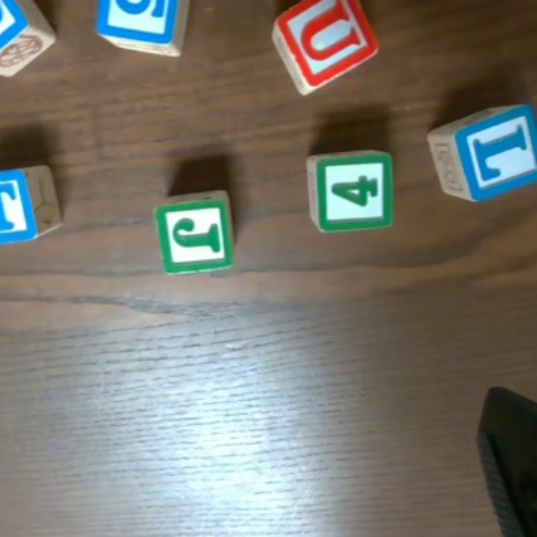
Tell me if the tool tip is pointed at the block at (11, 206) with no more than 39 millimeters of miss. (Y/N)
N

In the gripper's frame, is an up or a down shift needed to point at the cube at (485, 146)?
up

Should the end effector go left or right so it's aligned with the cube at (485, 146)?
right

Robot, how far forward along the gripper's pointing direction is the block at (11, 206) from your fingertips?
around 12.7 centimeters

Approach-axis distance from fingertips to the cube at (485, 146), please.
around 12.0 centimeters

